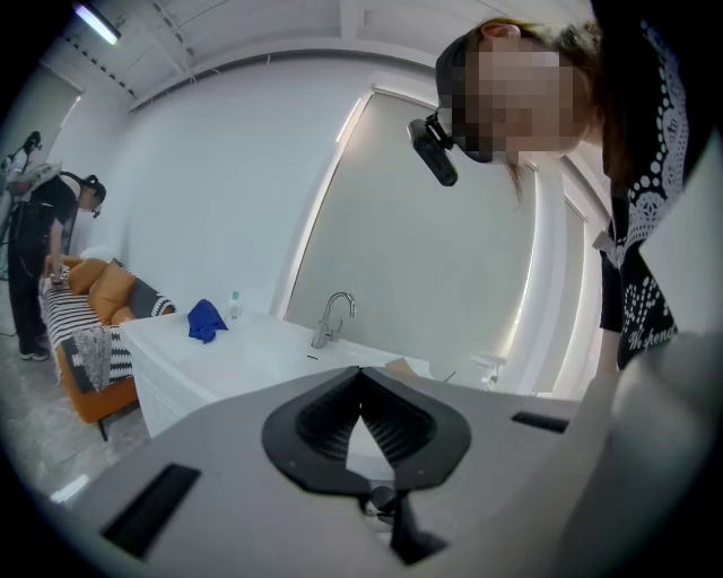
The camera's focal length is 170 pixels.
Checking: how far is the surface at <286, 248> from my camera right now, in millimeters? ~736 mm
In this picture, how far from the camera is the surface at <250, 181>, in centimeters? ~72 cm
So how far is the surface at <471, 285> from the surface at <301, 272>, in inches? ~41 in
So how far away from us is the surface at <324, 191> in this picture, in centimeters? ~90 cm
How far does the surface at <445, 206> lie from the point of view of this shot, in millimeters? ~931 mm
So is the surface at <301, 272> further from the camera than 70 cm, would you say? yes
